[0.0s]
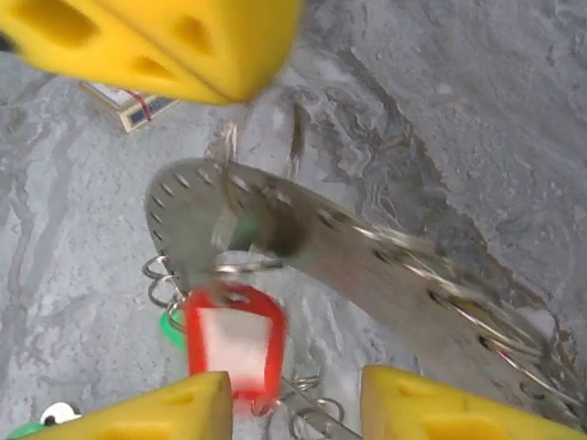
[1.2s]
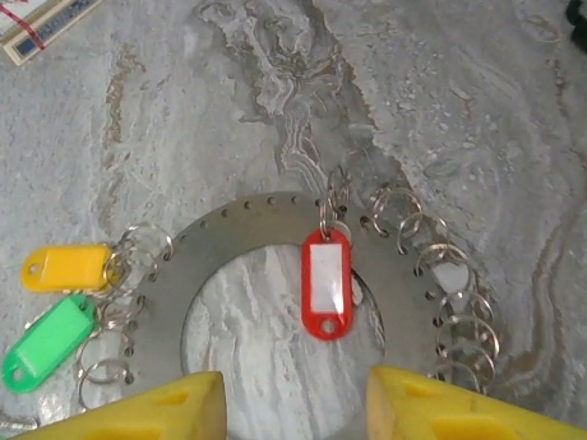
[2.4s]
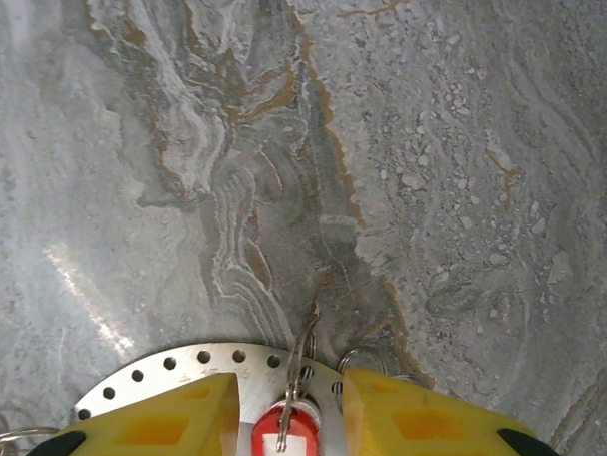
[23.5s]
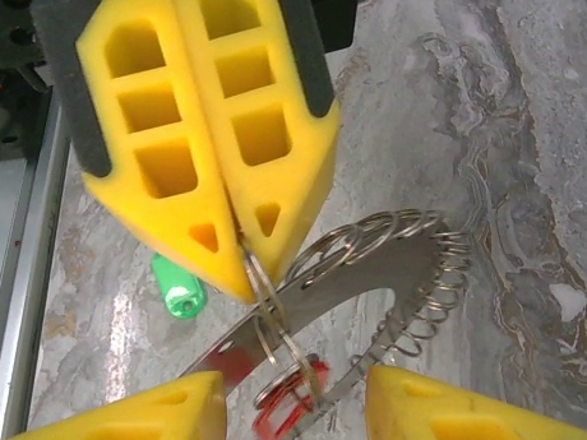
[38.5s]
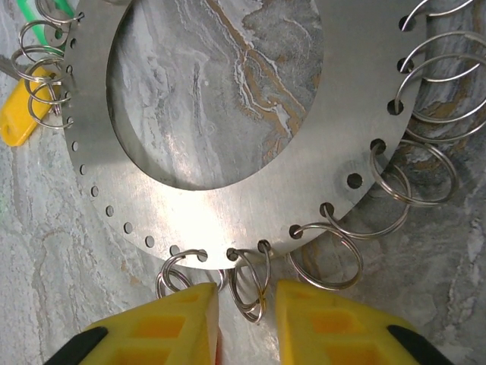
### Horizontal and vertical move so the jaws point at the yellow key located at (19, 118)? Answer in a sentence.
Pointing the fingers straight at the yellow key located at (19, 118) calls for a shift of 11.2 cm left and 3.9 cm up.

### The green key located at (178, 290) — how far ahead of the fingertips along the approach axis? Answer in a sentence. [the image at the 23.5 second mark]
Moving straight along its axis, the tool tip reaches the level of the green key located at (178, 290) after 16.3 cm.

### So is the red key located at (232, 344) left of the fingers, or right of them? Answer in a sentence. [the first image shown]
To line up with the red key located at (232, 344), the gripper must shift left.

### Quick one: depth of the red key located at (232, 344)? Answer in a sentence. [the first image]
The red key located at (232, 344) is at a depth of 11.6 cm.

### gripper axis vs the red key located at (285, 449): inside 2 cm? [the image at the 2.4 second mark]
No.

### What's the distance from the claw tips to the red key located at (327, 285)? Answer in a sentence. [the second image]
From the fingertips, the distance to the red key located at (327, 285) comes to 12.3 cm.

